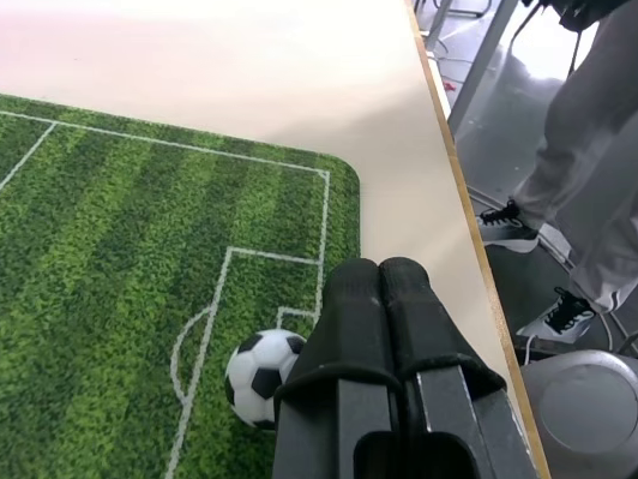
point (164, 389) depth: 12.2 cm
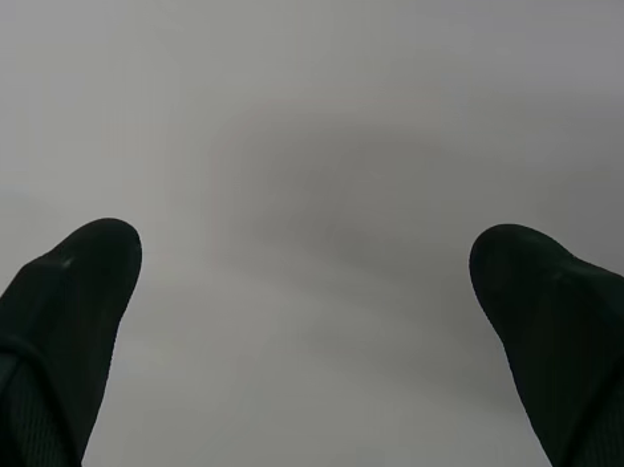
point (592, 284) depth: 7.5 cm
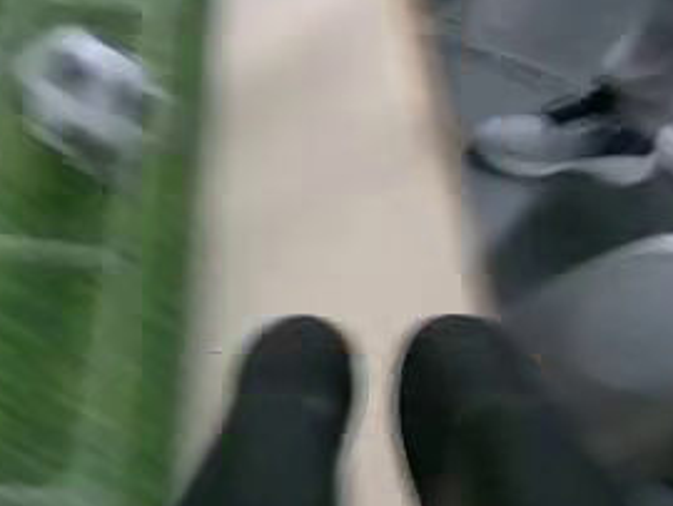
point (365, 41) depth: 23.6 cm
